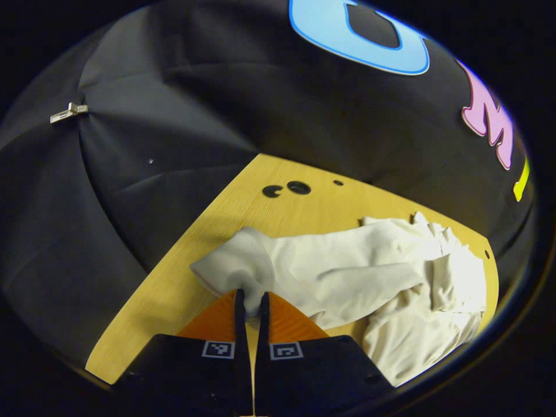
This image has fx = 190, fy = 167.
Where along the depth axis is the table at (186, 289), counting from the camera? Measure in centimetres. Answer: 18.9 cm.
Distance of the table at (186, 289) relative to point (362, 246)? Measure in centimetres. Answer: 27.1 cm.
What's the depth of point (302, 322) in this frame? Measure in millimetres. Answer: 88 mm.
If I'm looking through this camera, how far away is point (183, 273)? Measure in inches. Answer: 8.2 in.
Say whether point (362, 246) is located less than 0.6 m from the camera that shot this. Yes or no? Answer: Yes.
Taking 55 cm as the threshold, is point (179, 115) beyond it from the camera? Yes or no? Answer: No.
